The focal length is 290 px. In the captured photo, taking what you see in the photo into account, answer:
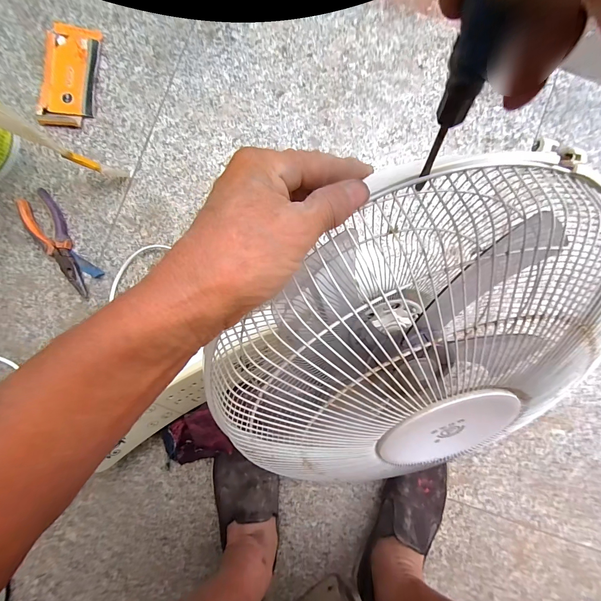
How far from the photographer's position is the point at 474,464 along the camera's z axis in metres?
0.490

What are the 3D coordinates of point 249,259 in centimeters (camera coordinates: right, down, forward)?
(-2.3, -1.8, 13.1)

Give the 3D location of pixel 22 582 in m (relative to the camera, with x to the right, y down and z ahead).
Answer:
(-0.420, 0.426, 0.446)

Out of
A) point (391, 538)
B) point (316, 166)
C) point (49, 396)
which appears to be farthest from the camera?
point (391, 538)

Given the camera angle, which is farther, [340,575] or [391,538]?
[340,575]

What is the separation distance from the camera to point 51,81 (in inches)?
18.41

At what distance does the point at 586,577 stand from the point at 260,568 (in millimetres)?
553

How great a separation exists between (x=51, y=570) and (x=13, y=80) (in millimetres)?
770

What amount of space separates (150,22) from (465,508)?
0.951 m

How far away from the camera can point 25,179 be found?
18.55 inches

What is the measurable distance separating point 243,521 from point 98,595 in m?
0.287

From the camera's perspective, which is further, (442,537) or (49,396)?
(442,537)

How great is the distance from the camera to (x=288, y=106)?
49.3 cm

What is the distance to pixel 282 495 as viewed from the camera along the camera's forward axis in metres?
0.476

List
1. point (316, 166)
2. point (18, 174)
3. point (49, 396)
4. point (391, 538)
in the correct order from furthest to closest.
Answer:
point (18, 174)
point (391, 538)
point (316, 166)
point (49, 396)

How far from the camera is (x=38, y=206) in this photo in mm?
476

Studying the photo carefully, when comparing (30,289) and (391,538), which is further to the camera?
(30,289)

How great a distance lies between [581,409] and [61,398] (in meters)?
0.710

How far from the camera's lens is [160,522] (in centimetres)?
46.3

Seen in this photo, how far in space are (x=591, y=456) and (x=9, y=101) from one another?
1118mm

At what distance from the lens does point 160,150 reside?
19.05 inches

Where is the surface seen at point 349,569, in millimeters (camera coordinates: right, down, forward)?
(78, 431, 471)

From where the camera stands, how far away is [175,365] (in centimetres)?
14.7
